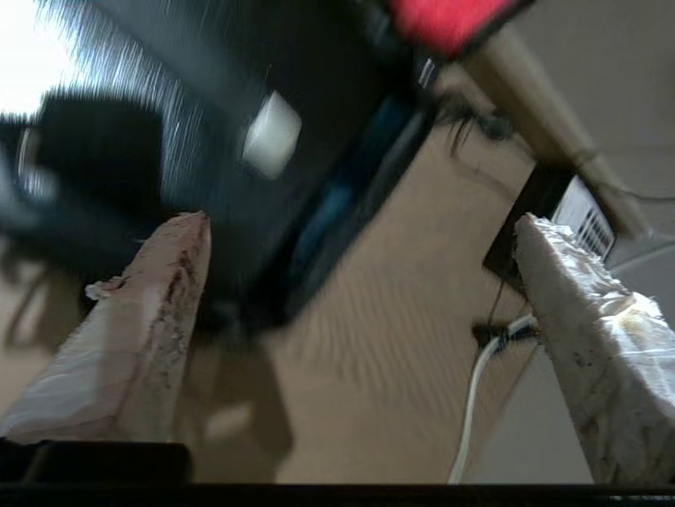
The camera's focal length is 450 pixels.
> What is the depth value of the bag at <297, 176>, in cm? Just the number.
28.7
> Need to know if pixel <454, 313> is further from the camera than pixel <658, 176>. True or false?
True
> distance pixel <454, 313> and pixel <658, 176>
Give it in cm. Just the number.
29.0
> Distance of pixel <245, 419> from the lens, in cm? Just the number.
48.4
